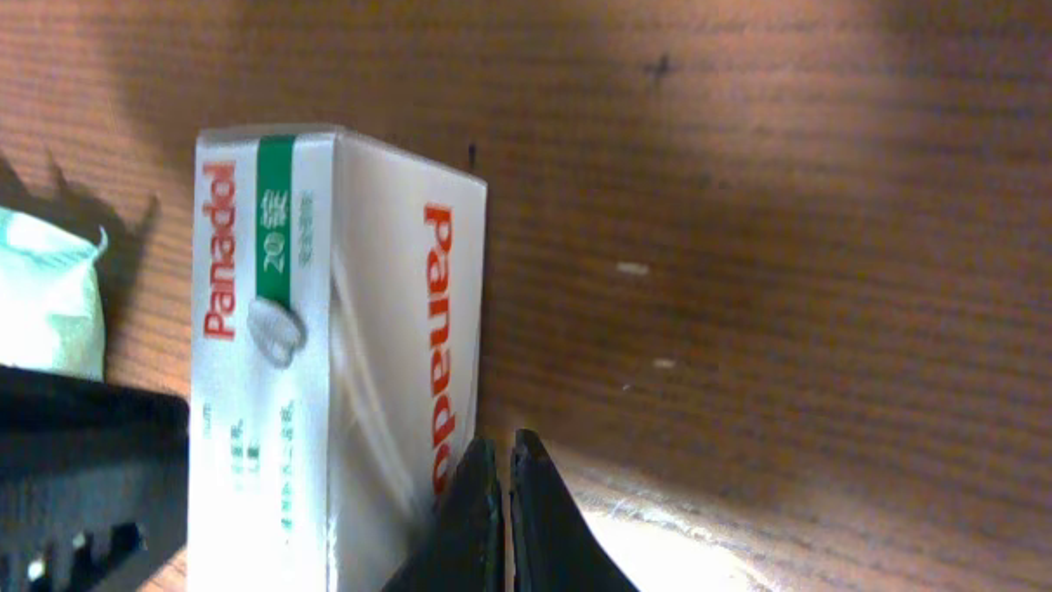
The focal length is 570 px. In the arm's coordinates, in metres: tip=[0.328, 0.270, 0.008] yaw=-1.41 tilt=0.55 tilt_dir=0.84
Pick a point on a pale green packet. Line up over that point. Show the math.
Pale green packet: at (19, 285)
Spot straight below the gripper: (523, 452)
Error right in the picture ~ -0.114 m
Error up in the picture ~ 0.032 m
Picture right, in the arm's axes = (cos(yaw), sin(yaw)) = (cos(-1.41), sin(-1.41)) = (0.160, -0.987)
Picture up, in the arm's axes = (-sin(yaw), cos(yaw)) = (0.987, 0.160)
Move = error right * picture right + error up * picture up = -0.114 * (0.160, -0.987) + 0.032 * (0.987, 0.160) = (0.013, 0.118) m
Goal = tip + move = (0.328, 0.270) + (0.013, 0.118) = (0.341, 0.388) m
Length of the move = sqrt(0.013**2 + 0.118**2) = 0.119 m
Lined up before moving (within 0.02 m)? 0.119 >= 0.02, so no
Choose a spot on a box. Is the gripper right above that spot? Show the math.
Box: at (341, 230)
Spot straight below the gripper: (523, 452)
Error right in the picture ~ -0.007 m
Error up in the picture ~ 0.041 m
Picture right, in the arm's axes = (cos(yaw), sin(yaw)) = (cos(-1.41), sin(-1.41)) = (0.160, -0.987)
Picture up, in the arm's axes = (-sin(yaw), cos(yaw)) = (0.987, 0.160)
Move = error right * picture right + error up * picture up = -0.007 * (0.160, -0.987) + 0.041 * (0.987, 0.160) = (0.039, 0.013) m
Goal = tip + move = (0.328, 0.270) + (0.039, 0.013) = (0.367, 0.283) m
Length of the move = sqrt(0.039**2 + 0.013**2) = 0.041 m
Lined up (within 0.02 m)? 0.041 >= 0.02, so no
